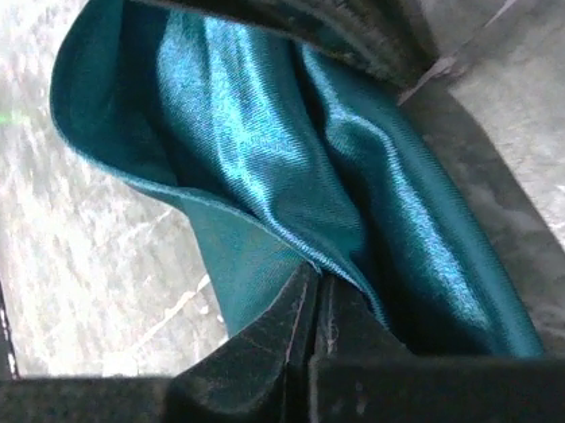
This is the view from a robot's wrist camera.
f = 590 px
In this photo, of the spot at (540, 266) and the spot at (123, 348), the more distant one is the spot at (123, 348).
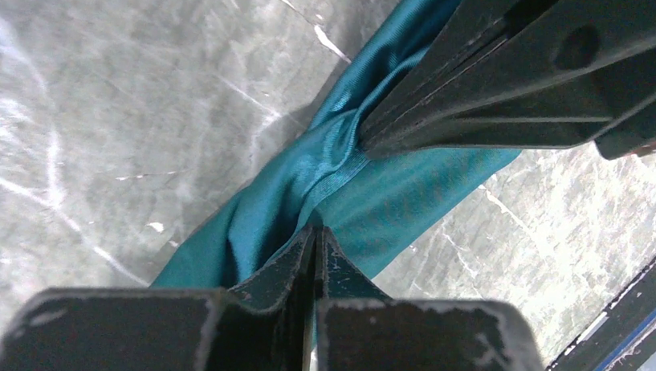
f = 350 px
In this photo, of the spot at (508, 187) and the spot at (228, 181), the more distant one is the spot at (508, 187).
